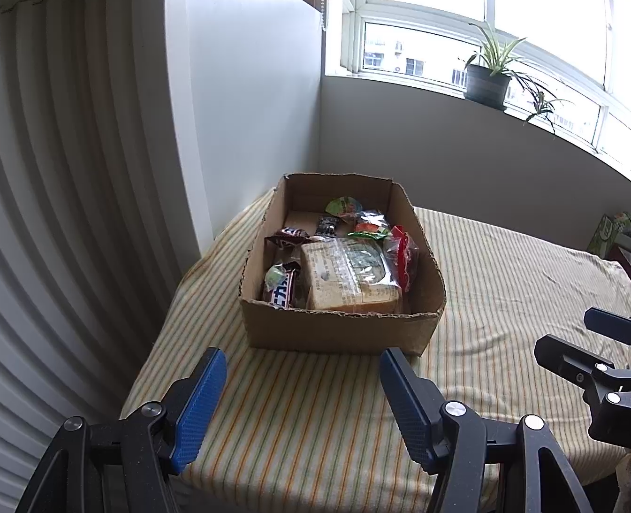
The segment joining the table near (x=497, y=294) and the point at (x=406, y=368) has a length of 29.6 centimeters.
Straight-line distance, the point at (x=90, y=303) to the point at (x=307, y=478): 32.2 centimeters.
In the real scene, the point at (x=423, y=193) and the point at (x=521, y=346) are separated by 68.1 centimeters, point to point.
